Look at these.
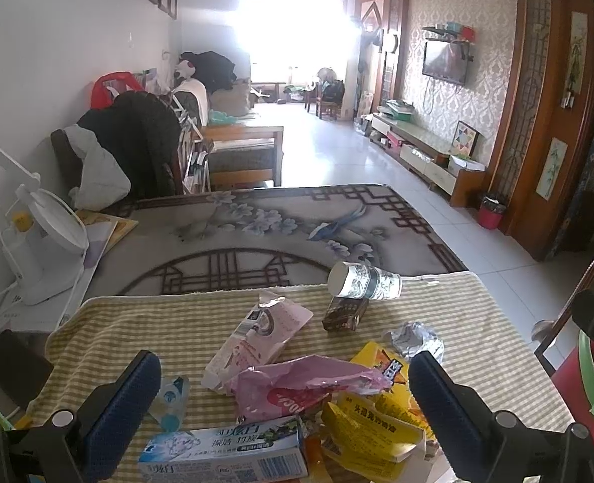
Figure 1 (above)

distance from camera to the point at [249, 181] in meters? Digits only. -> 2.12
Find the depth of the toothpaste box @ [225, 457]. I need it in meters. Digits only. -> 0.19
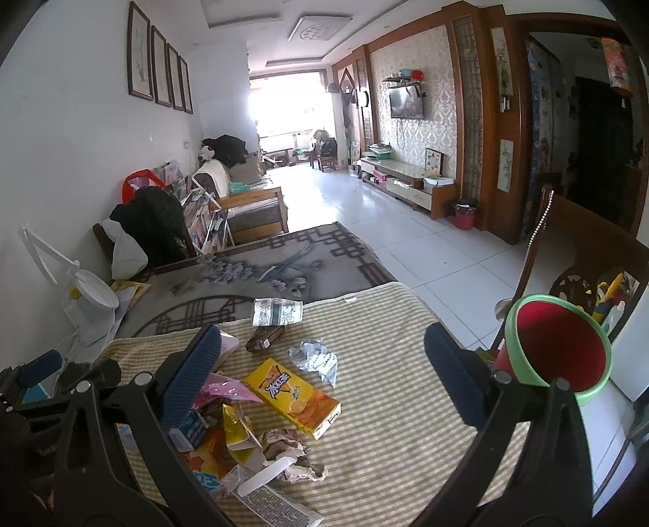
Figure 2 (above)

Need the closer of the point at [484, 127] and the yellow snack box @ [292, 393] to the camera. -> yellow snack box @ [292, 393]
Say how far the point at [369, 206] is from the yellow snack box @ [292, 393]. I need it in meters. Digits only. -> 2.84
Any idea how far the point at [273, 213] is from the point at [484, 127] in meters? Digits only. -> 2.09
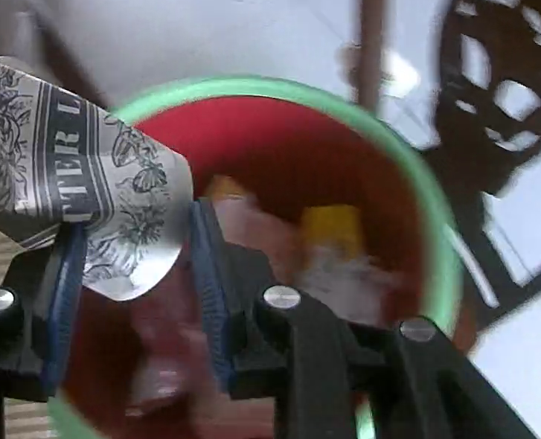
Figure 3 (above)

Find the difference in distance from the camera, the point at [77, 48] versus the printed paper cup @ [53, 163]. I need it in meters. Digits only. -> 1.42
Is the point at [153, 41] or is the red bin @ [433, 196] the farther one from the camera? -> point at [153, 41]
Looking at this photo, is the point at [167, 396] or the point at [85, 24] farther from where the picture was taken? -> point at [85, 24]
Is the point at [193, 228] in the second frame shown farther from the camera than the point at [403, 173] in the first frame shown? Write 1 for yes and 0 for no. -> 0
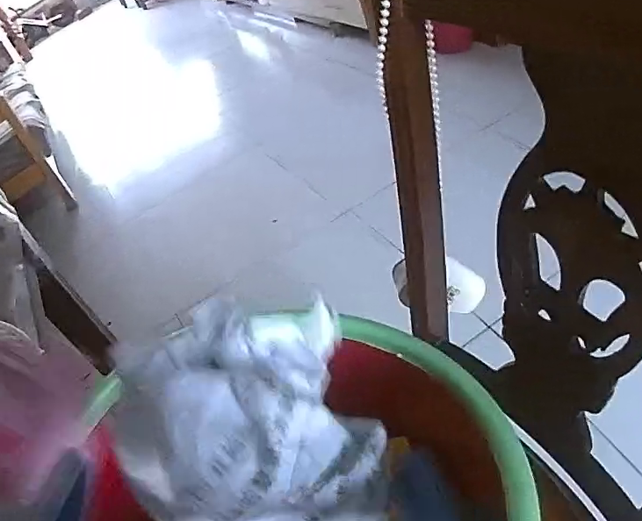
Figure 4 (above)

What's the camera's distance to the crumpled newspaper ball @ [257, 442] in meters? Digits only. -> 0.11
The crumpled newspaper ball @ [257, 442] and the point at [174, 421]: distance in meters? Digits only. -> 0.02
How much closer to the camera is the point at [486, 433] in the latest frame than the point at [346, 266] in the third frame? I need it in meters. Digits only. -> 0.06
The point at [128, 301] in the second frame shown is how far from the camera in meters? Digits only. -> 0.54
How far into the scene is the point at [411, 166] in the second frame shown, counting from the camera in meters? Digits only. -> 3.02
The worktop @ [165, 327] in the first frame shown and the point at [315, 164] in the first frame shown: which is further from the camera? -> point at [315, 164] in the first frame shown
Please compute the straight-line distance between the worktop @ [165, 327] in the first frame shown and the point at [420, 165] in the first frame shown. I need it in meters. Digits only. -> 2.94
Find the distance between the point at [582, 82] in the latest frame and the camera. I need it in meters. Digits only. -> 0.30
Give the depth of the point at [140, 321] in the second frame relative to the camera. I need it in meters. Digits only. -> 0.49
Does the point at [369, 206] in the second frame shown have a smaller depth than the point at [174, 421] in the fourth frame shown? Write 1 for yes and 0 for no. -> 0
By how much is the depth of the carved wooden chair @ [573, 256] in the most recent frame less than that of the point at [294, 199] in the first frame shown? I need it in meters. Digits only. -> 0.33
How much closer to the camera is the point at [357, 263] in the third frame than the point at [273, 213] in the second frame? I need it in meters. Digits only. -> 1.82
